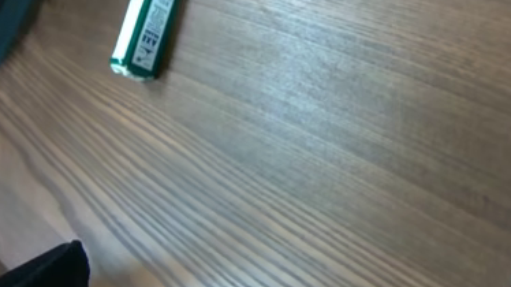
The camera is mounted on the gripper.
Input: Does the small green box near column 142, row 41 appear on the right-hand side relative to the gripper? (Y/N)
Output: N
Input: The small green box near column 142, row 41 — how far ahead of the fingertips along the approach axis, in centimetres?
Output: 30.6 centimetres
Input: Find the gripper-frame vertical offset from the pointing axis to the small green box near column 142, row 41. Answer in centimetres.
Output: 4.1 centimetres down
